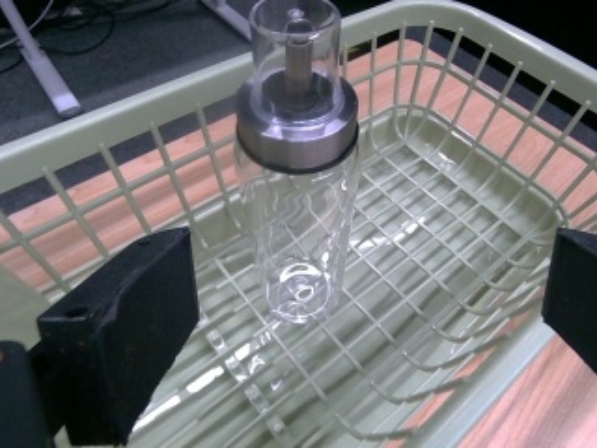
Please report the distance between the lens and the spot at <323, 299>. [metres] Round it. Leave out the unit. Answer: 0.26
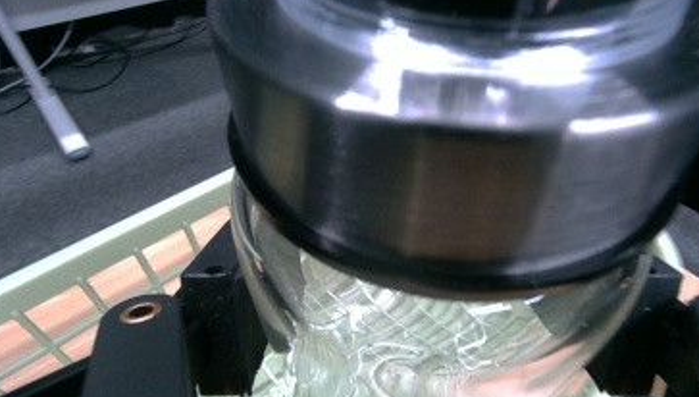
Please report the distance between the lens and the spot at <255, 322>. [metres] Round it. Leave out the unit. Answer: 0.08
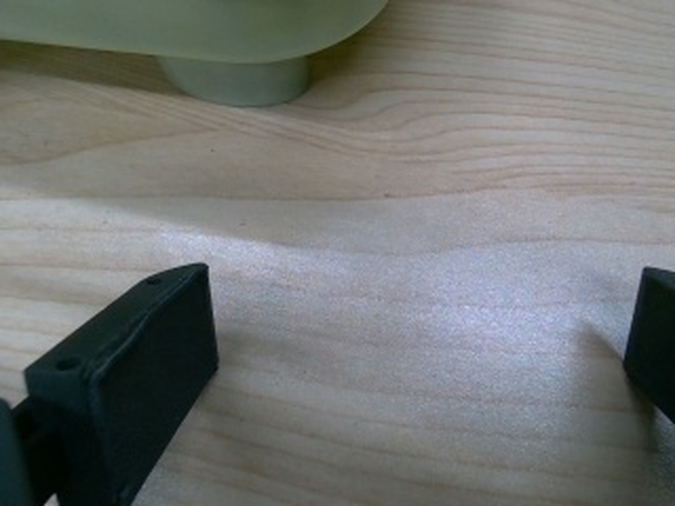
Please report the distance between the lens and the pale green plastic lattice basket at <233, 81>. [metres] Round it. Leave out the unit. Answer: 0.13
